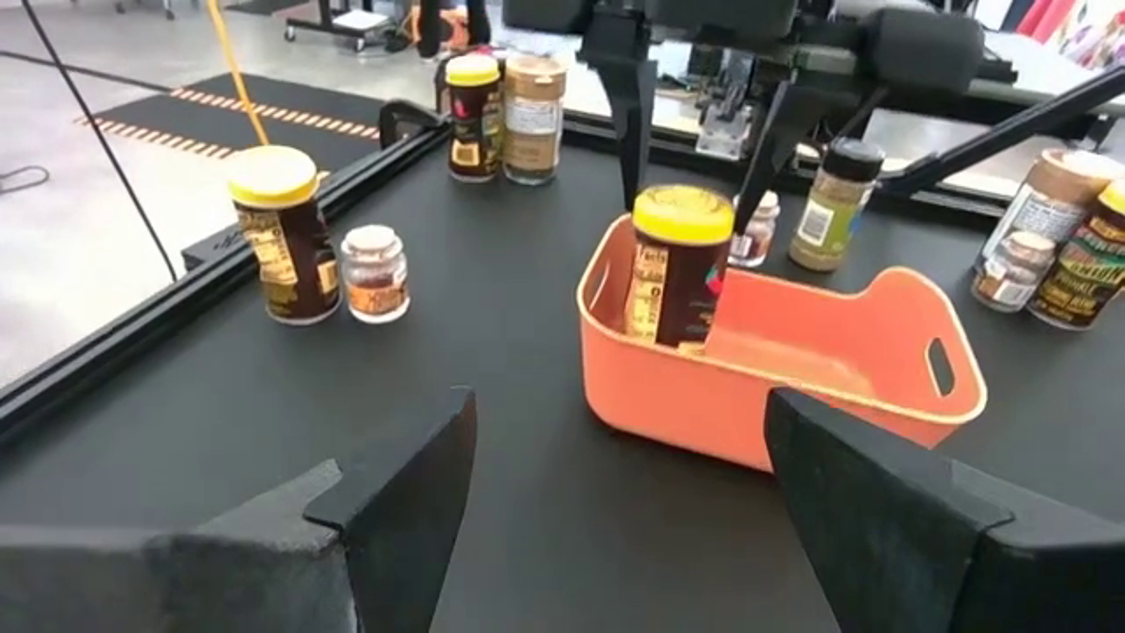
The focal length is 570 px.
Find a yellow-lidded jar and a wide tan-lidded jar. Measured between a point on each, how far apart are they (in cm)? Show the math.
Yellow-lidded jar: at (681, 213), depth ≈ 26.0 cm
Wide tan-lidded jar: at (533, 72), depth ≈ 52.7 cm
Difference in the image plane ≈ 20.0 cm
Depth difference = 52.7 - 26.0 = 26.7 cm
Straight-line distance = √(difference in the image plane² + depth difference²) = √(20.0² + 26.7²) = 33.4 cm
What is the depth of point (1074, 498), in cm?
32.7
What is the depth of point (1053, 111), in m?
0.536
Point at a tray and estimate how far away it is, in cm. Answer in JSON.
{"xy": [869, 349], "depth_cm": 37.6}
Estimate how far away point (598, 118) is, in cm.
72.1
